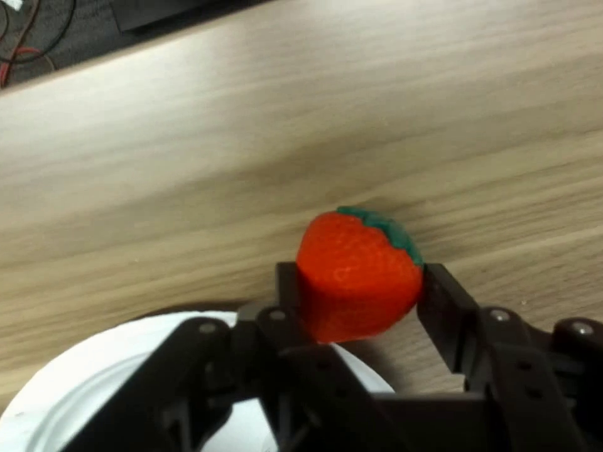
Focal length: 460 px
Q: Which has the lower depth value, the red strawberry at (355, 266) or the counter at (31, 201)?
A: I'd say the red strawberry.
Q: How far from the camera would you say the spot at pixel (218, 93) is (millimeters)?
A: It's 189 mm away.
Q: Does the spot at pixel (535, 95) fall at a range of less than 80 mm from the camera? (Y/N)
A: N.
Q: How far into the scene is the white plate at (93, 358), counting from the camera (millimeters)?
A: 195 mm, roughly.
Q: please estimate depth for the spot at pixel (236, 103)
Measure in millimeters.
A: Maybe 190 mm.
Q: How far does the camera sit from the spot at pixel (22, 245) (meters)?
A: Depth: 0.20 m.
